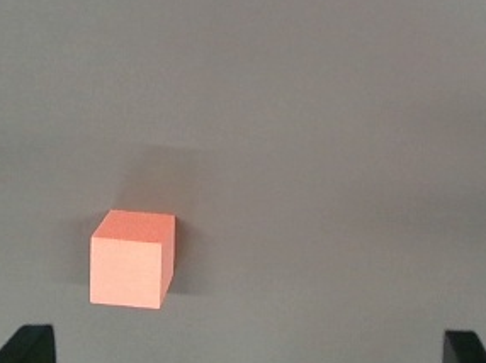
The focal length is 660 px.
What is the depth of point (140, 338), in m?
0.640
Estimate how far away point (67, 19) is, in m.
0.558
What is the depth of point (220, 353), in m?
0.643
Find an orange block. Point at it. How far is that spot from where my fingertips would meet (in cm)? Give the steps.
Where the fingertips would meet: at (255, 341), depth ≈ 16.4 cm
Orange block: at (131, 258), depth ≈ 55.4 cm
Ahead = object depth - fingertip depth = 55.4 - 16.4 = 39.0 cm
Right of the fingertips ≈ -13.0 cm
Down from the fingertips ≈ 7.2 cm
Straight-line distance = √(ahead² + right² + down²) = √(39.0² + (-13.0)² + 7.2²) = 41.7 cm
